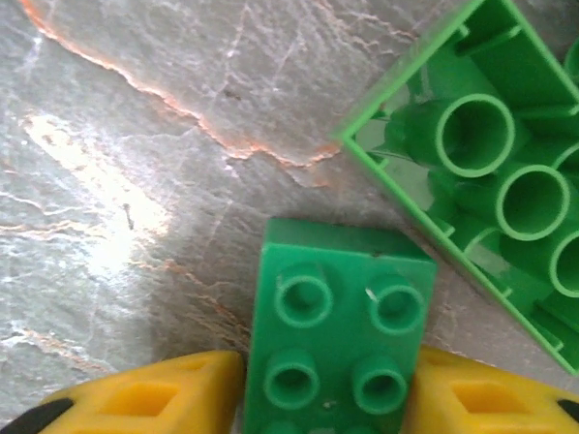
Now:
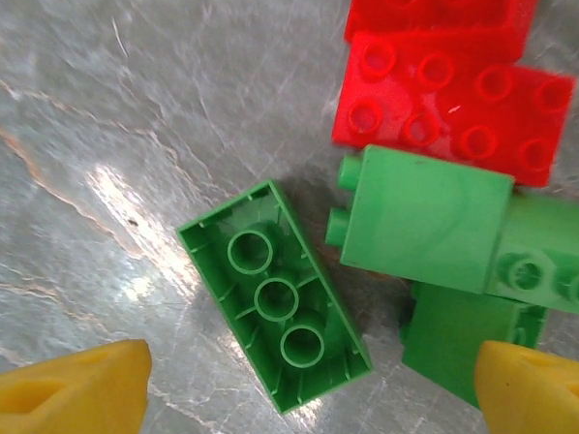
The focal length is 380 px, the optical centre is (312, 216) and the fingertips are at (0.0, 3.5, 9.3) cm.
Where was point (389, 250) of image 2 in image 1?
out of view
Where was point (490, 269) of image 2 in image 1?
out of view
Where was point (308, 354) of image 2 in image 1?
out of view
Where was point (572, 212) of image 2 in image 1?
out of view
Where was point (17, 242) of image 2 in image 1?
[23, 150]
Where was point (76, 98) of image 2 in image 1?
out of view
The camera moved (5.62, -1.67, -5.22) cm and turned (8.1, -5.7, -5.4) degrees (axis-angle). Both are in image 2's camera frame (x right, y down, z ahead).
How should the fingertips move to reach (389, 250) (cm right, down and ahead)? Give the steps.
In image 1: out of view, so can't triangulate
Depth ≈ 9.8 cm
Right of the camera = (x − centre x) × depth ÷ focal length = (389 − 312) × 9.8 ÷ 380 = 2.0 cm
Down from the camera = (y − centre y) × depth ÷ focal length = (250 − 216) × 9.8 ÷ 380 = 0.9 cm
Offset = (right, down, depth) − fingertips = (2.0, 0.9, 9.8) − (0.0, 3.5, 9.3) = (2.0, -2.6, 0.5) cm
Between the fingers? no
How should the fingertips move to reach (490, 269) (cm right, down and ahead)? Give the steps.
In image 1: out of view, so can't triangulate
Depth ≈ 9.8 cm
Right of the camera = (x − centre x) × depth ÷ focal length = (490 − 312) × 9.8 ÷ 380 = 4.6 cm
Down from the camera = (y − centre y) × depth ÷ focal length = (269 − 216) × 9.8 ÷ 380 = 1.4 cm
Offset = (right, down, depth) − fingertips = (4.6, 1.4, 9.8) − (0.0, 3.5, 9.3) = (4.6, -2.1, 0.5) cm
Between the fingers? maybe
